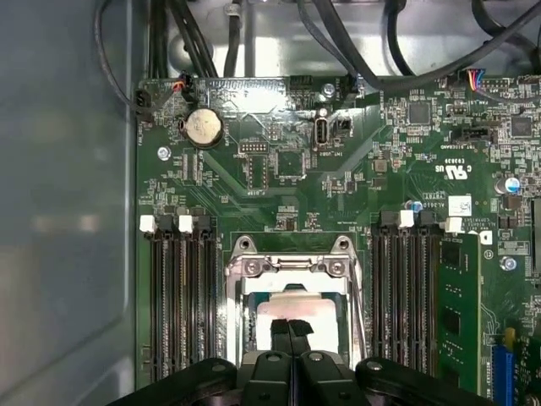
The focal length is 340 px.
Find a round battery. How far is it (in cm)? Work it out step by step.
Position in the image: (204, 127)
Edges: (190, 113), (218, 142)
Apparent size = √((218 - 190)² + (142 - 113)²) = 40 px
Physical size ≈ 2.2 cm
Depth = focal length × physical size / apparent size = 340 × 2.2 / 40 = 18.7 cm
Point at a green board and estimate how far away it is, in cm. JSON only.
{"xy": [279, 181], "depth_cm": 19.1}
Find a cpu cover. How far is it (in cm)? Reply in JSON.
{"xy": [292, 267], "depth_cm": 18.5}
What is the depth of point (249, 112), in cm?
19.3
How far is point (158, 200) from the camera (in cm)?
19.2
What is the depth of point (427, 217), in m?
0.171
